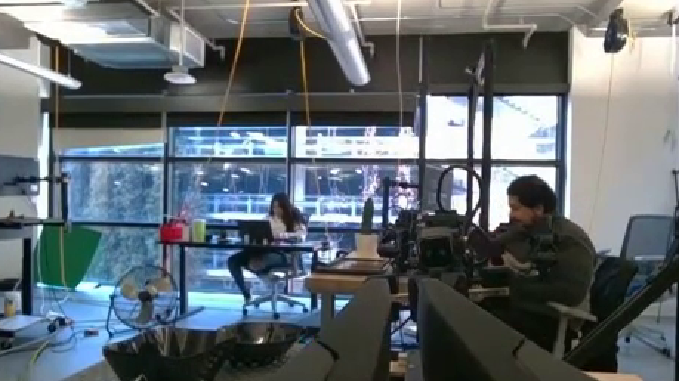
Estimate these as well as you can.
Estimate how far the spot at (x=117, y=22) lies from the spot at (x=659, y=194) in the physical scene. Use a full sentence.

The spot at (x=117, y=22) lies at a distance from the spot at (x=659, y=194) of about 4.65 m.

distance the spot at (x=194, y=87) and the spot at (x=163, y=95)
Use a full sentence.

The distance from the spot at (x=194, y=87) to the spot at (x=163, y=95) is 0.34 m.

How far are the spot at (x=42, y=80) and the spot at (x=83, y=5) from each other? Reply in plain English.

Straight-line distance, the spot at (x=42, y=80) to the spot at (x=83, y=5): 1.28 m.

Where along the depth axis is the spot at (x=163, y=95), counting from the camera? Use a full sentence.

From the lens, the spot at (x=163, y=95) is about 5.01 m away.

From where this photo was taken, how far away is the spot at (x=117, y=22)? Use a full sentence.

The photo places the spot at (x=117, y=22) at a depth of 4.10 m.

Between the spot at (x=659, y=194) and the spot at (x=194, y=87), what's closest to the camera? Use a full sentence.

Of the two, the spot at (x=659, y=194) and the spot at (x=194, y=87), the one nearest the camera is the spot at (x=659, y=194).

